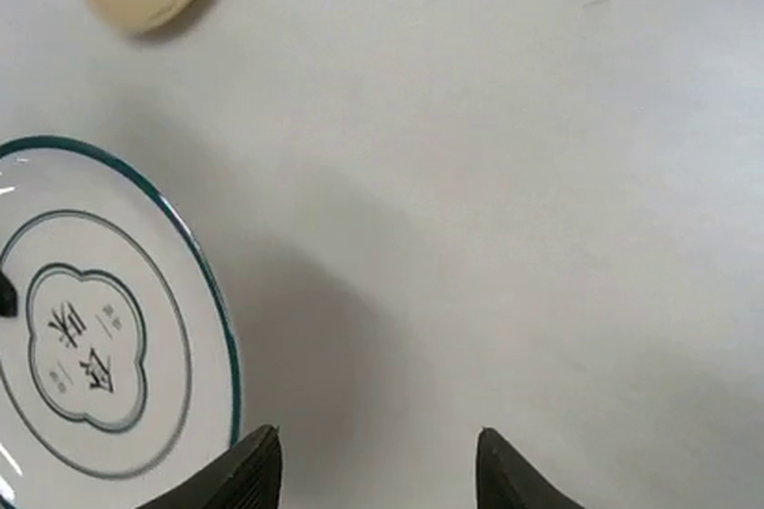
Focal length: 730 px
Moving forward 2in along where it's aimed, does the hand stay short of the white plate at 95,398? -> Yes.
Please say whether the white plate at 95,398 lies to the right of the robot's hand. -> No.
